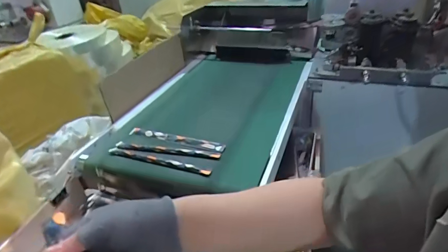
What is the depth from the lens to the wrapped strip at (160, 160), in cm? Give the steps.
Opposite edges: (109, 149), (211, 173)
Real span parallel to the image plane: about 21.7 cm
Apparent span = sqrt((211 - 109)^2 + (173 - 149)^2) = 105 px
Focal length: about 310 px
Depth = focal length * real span / apparent span = 310 * 21.7 / 105 = 64.1 cm
